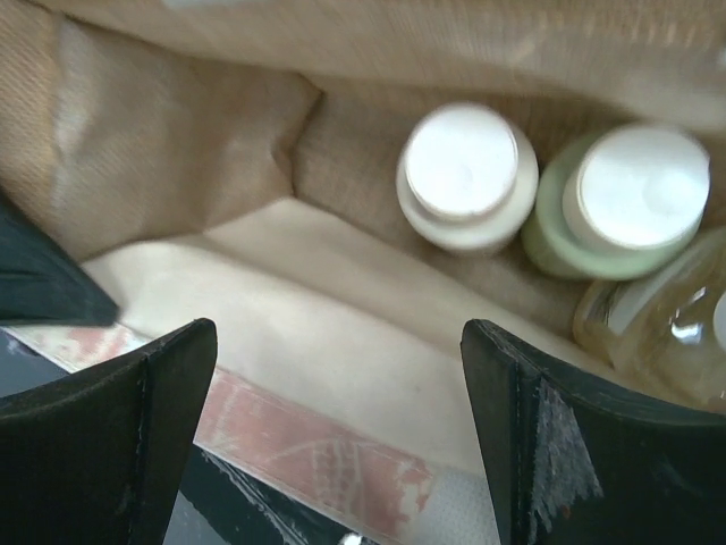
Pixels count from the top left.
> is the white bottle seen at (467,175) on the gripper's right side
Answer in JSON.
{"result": true}
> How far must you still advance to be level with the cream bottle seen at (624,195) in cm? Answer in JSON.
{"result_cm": 5}
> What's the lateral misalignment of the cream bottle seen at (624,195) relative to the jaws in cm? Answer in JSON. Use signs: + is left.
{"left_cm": -11}
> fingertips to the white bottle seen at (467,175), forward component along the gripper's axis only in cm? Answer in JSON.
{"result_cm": 7}
